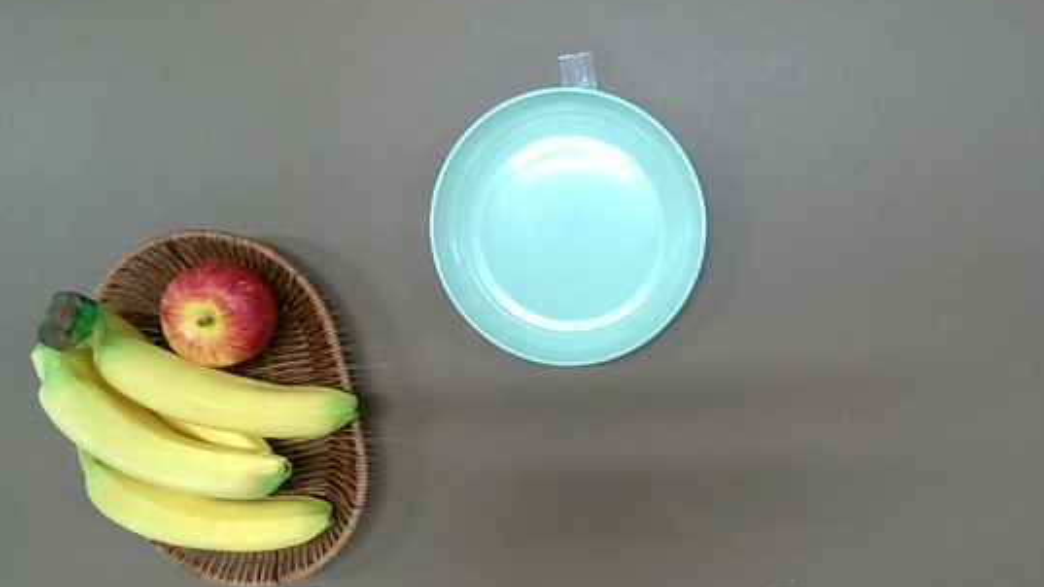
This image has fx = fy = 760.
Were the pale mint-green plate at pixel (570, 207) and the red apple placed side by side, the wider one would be the pale mint-green plate.
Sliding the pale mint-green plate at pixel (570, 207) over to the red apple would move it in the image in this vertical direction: down.
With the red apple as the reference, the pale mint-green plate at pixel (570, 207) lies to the right in the picture.
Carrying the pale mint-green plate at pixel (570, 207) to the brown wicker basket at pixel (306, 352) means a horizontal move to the left in the frame.
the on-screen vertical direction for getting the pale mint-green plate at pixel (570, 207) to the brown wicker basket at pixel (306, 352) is down
